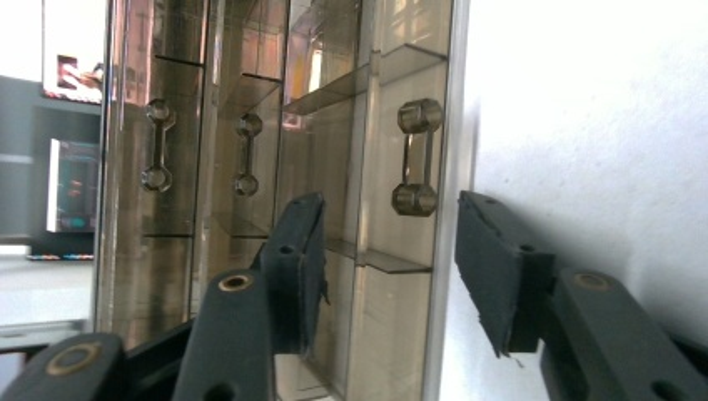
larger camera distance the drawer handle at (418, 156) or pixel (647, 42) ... The drawer handle at (418, 156)
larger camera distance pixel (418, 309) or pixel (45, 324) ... Pixel (45, 324)
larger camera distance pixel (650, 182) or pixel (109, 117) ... Pixel (109, 117)
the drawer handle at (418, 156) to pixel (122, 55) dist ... 4.6 inches
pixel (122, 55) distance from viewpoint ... 5.3 inches
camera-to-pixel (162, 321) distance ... 5.9 inches
